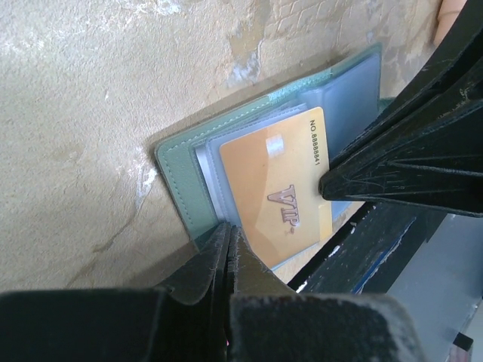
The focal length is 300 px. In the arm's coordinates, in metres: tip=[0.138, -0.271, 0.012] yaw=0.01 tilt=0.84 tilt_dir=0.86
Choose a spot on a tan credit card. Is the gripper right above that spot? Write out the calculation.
Tan credit card: at (275, 165)
Going straight down, the gripper lands at: (223, 228)
Offset right in the picture ≈ 0.022 m
Offset up in the picture ≈ 0.033 m
Picture right, in the arm's axes = (cos(yaw), sin(yaw)) = (cos(0.01), sin(0.01)) = (1.000, 0.010)
Picture up, in the arm's axes = (-sin(yaw), cos(yaw)) = (-0.010, 1.000)
Move = offset right * picture right + offset up * picture up = 0.022 * (1.000, 0.010) + 0.033 * (-0.010, 1.000) = (0.022, 0.033) m
Target = tip + move = (0.138, -0.271) + (0.022, 0.033) = (0.160, -0.238) m
Distance to move = sqrt(0.022^2 + 0.033^2) = 0.040 m
Lined up (within 0.02 m)? 0.040 >= 0.02, so no
